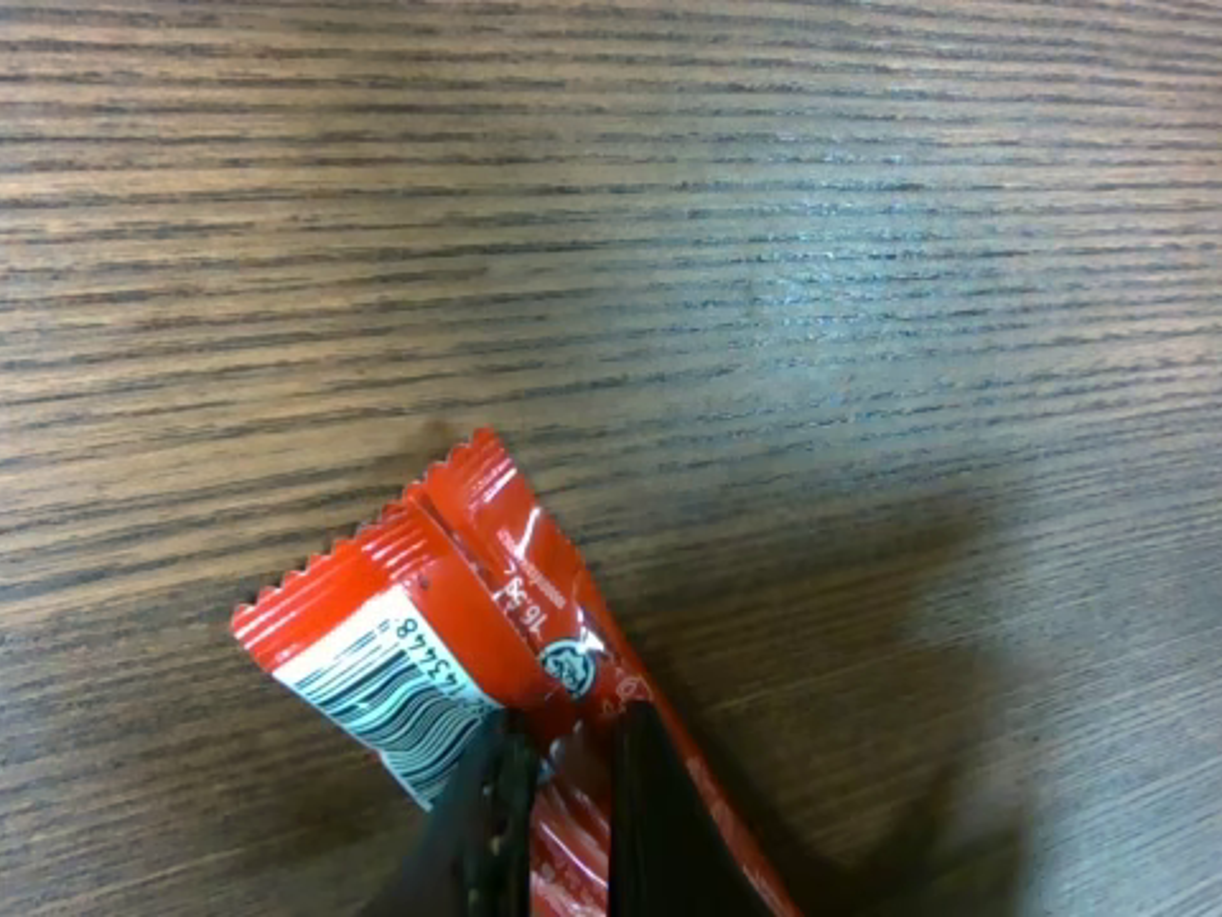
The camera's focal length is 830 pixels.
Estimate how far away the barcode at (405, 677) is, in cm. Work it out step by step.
True size ≈ 1.4 cm
Edges: (357, 734), (439, 640)
Apparent size = √((439 - 357)² + (734 - 640)²) = 125 px
Depth = focal length × true size / apparent size = 830 × 1.4 / 125 = 9.3 cm
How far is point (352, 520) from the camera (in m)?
0.09
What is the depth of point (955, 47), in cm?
10.6
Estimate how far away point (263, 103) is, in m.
0.07
